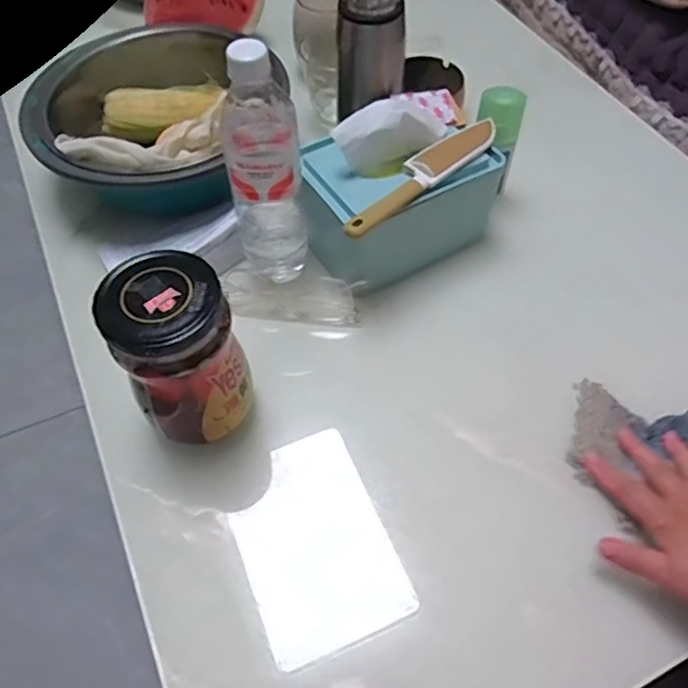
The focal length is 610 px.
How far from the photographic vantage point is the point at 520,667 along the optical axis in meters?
0.41

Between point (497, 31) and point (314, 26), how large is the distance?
288 millimetres

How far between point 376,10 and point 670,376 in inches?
17.01

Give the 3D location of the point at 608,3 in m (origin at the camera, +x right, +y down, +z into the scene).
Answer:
(0.482, -0.622, 1.105)

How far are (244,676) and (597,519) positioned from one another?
284 millimetres

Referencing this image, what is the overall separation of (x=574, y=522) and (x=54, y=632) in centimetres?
74.6

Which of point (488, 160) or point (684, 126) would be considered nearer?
point (488, 160)

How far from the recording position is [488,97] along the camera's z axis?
578mm

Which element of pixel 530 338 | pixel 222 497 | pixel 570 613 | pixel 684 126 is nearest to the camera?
pixel 570 613

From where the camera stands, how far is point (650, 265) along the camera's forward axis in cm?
63.7

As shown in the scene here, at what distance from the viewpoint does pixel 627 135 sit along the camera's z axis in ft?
2.48

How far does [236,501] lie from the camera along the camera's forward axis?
19.28 inches

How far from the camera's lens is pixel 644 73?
1.10m

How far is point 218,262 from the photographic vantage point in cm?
58.6

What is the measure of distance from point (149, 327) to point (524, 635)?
1.089 ft

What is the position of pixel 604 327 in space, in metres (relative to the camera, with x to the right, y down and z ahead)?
(0.260, -0.017, 0.604)

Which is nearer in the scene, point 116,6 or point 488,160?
point 488,160

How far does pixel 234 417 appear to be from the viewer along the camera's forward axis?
0.48 m

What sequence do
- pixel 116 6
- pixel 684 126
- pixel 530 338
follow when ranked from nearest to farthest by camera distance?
pixel 530 338
pixel 116 6
pixel 684 126

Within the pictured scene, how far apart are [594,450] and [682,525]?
0.298ft

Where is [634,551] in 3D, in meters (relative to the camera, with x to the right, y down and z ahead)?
(0.199, 0.142, 0.415)

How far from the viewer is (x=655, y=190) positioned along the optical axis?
0.73m

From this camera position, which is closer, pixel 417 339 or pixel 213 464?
pixel 213 464
